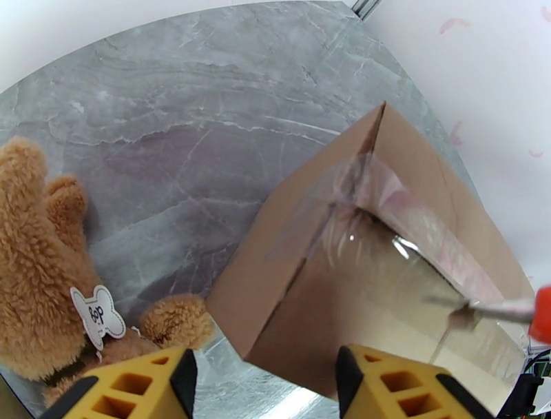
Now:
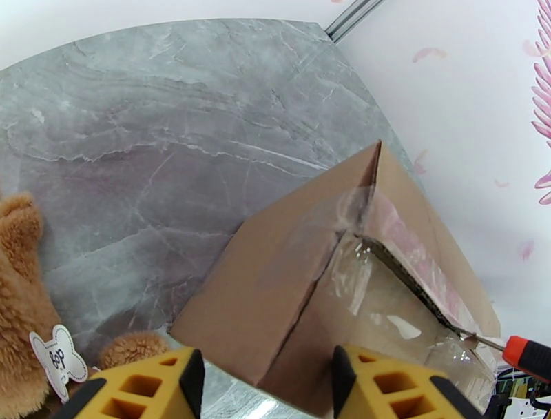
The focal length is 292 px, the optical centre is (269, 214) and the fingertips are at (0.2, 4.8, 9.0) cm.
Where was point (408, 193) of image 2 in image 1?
[419, 157]
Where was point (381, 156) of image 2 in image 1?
[384, 118]
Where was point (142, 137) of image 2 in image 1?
[179, 117]
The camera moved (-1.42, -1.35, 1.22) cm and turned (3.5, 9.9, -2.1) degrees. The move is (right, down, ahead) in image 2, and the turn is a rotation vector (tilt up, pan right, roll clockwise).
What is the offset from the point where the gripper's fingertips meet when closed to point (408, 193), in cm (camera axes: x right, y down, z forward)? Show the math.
Match in image 1: (419, 157)
Lens distortion: too large to triangulate
Depth ≈ 12.8 cm
Right of the camera ≈ 6.7 cm
Down from the camera ≈ -1.0 cm
From the fingertips = (right, down, depth) - fingertips = (6.7, -1.0, 12.8) - (0.2, 4.8, 9.0) = (6.5, -5.8, 3.8) cm
Would closing now pinch that exact spot? no
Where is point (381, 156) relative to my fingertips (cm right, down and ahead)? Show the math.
Match in image 1: (384, 118)
Lens distortion: too large to triangulate
Depth ≈ 12.3 cm
Right of the camera ≈ 5.1 cm
Down from the camera ≈ -2.7 cm
From the fingertips = (right, down, depth) - fingertips = (5.1, -2.7, 12.3) - (0.2, 4.8, 9.0) = (4.9, -7.5, 3.3) cm
Would closing now pinch that exact spot? no
